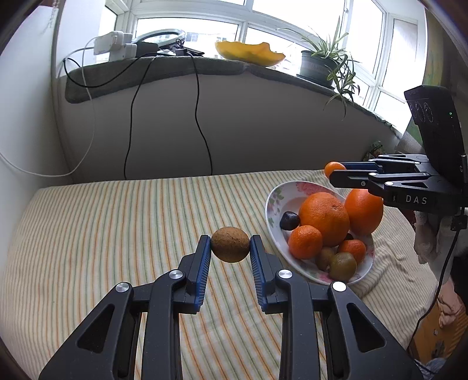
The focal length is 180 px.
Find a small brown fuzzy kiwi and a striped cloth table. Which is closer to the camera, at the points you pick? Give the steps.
Small brown fuzzy kiwi: at (230, 244), depth: about 11.2 cm
Striped cloth table: at (117, 234), depth: about 18.7 cm
Depths: 11.2 < 18.7
Answer: small brown fuzzy kiwi
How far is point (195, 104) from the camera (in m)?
0.366
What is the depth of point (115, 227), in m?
0.193
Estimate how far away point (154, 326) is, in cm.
4.6
